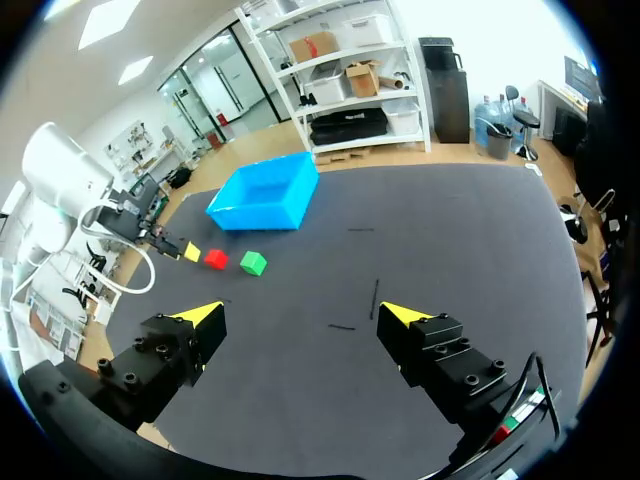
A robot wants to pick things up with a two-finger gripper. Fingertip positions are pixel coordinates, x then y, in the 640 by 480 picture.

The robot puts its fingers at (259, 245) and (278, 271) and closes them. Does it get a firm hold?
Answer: No

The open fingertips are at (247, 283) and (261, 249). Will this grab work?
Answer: Yes

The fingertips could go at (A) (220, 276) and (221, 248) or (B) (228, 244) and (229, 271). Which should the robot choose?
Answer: A

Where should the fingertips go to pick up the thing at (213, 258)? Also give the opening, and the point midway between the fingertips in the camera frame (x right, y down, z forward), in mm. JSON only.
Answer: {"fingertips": [[210, 272], [227, 251]], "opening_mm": 62, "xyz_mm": [-192, 61, 421]}

